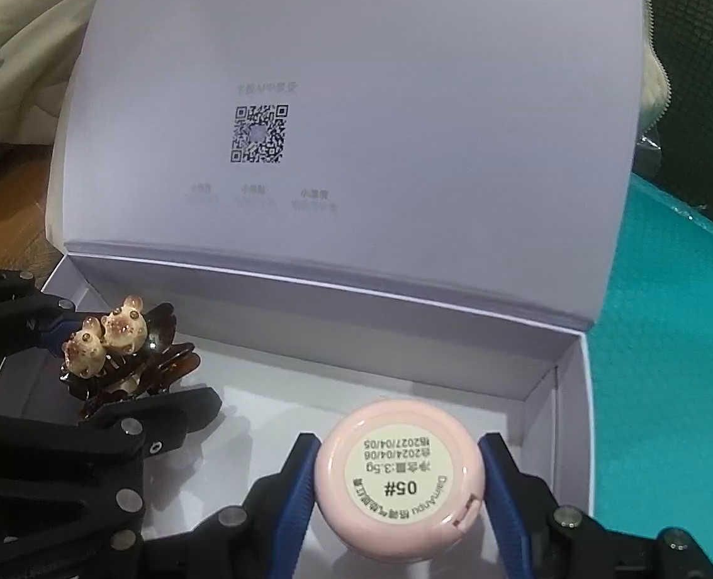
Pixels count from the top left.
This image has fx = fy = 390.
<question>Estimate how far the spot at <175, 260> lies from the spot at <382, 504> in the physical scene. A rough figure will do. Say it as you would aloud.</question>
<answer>Four inches</answer>
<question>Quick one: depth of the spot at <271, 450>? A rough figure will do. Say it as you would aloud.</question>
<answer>Six inches</answer>
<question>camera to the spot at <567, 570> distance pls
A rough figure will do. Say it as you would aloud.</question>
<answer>Two inches</answer>
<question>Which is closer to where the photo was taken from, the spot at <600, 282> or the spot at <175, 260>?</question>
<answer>The spot at <600, 282></answer>
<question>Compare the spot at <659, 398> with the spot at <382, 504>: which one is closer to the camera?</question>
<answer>The spot at <382, 504></answer>
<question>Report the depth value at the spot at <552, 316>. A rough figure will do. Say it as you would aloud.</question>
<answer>Four inches</answer>
